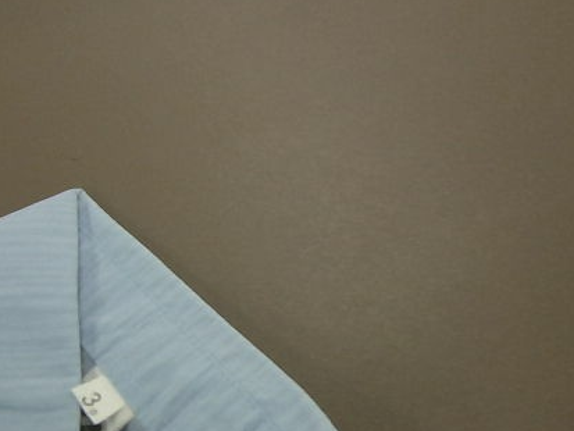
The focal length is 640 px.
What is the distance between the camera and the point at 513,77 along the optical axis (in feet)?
0.92

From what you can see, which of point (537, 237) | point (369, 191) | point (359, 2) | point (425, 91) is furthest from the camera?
point (359, 2)

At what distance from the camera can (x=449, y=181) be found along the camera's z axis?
252 mm

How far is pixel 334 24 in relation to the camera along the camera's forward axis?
316 millimetres

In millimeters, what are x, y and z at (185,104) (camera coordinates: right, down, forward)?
(-46, -50, 295)

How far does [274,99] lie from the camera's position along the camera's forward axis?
0.952ft

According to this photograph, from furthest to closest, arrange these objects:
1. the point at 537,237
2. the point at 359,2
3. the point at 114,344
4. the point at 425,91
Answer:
the point at 359,2
the point at 425,91
the point at 537,237
the point at 114,344

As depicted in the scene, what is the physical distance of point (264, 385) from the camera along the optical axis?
192mm

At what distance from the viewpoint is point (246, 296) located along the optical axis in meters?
0.23

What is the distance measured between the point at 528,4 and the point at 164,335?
23.0 cm

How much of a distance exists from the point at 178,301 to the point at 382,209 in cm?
8.6

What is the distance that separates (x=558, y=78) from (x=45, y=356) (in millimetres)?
232

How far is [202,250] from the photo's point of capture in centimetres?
24.6

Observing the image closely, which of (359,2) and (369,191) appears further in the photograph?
(359,2)

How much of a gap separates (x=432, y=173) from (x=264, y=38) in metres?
0.12

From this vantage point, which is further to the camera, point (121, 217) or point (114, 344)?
point (121, 217)

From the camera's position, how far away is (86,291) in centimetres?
22.6

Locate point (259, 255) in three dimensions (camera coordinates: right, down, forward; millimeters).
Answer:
(-10, 15, 242)

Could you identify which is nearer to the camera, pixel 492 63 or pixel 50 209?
pixel 50 209

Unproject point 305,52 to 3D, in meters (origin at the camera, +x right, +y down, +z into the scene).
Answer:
(0.009, -0.077, 0.306)

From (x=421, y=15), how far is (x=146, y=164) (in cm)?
14.9

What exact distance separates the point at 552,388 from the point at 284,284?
0.10 m

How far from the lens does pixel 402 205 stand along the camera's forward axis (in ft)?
0.81
